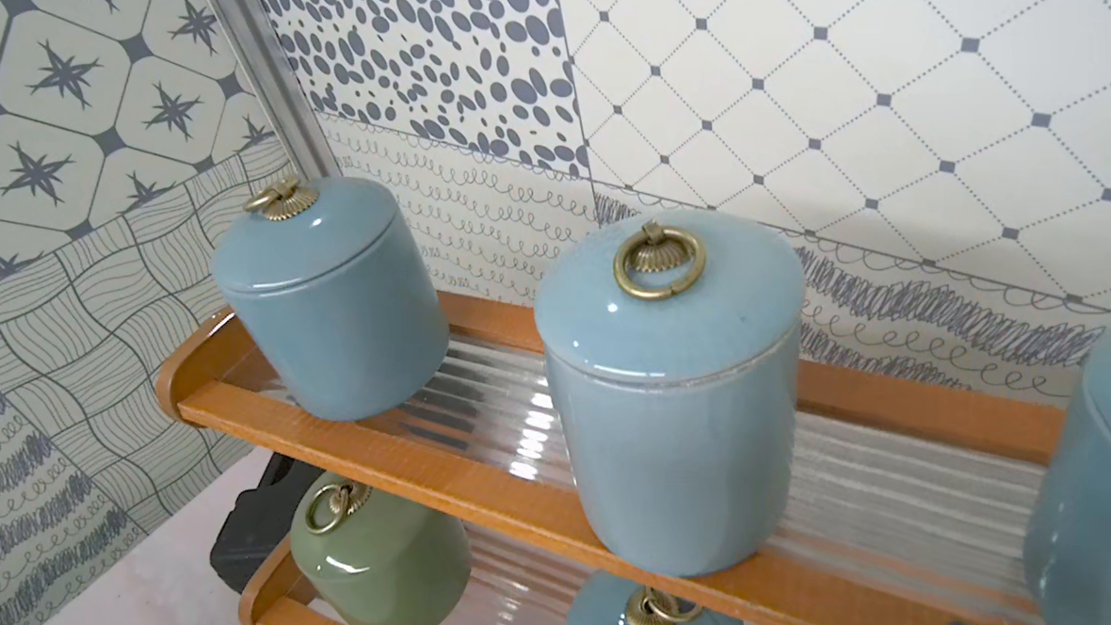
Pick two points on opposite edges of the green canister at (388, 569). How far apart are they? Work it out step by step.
True size ≈ 9.3 cm
Edge pixels: (290, 534), (461, 595)
Size in pixels = √((461 - 290)² + (595 - 534)²) = 182 px
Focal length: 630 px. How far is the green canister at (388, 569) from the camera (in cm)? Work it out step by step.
Distance = focal length · true size / size in pixels = 630 · 9.3 / 182 = 32.2 cm
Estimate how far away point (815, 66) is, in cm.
32.5
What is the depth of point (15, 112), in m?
0.51
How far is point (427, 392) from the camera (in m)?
0.30
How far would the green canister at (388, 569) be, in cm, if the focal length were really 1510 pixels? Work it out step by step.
Distance = focal length · true size / size in pixels = 1510 · 9.3 / 182 = 77.2 cm
